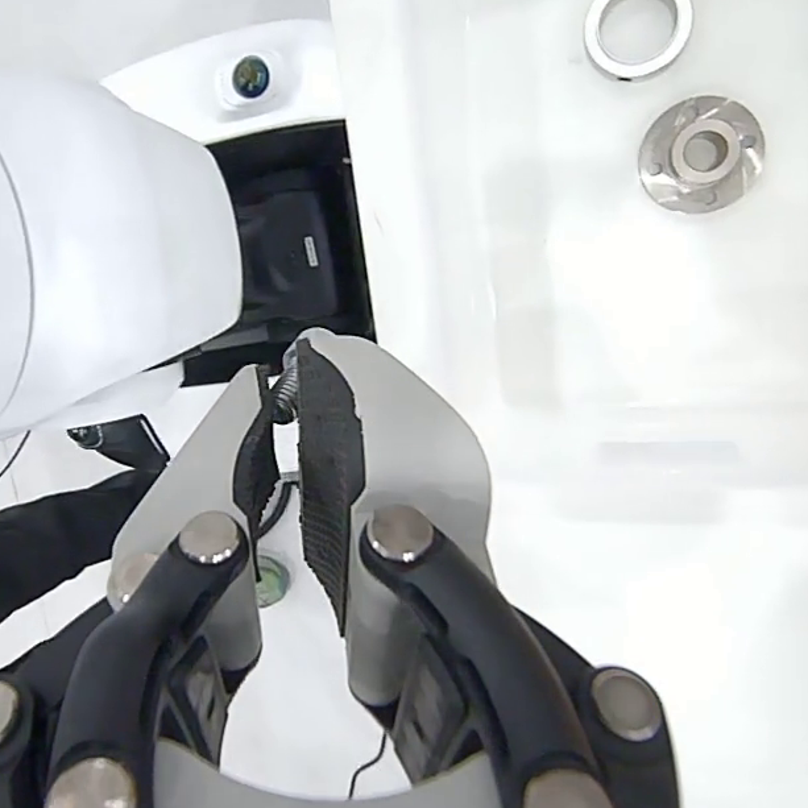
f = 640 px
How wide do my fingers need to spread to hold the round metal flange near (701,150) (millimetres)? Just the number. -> 58
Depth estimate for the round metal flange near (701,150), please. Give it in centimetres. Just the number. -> 30.1
